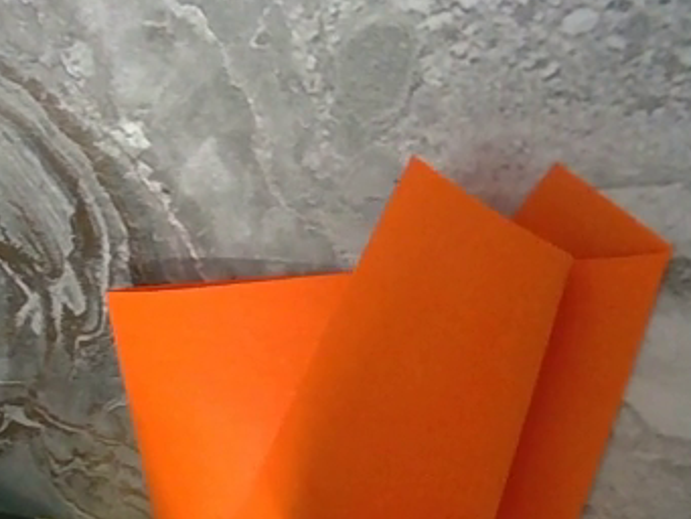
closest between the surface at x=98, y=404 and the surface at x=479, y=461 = the surface at x=479, y=461
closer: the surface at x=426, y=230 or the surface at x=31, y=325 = the surface at x=426, y=230
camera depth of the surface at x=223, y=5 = 10.4 cm
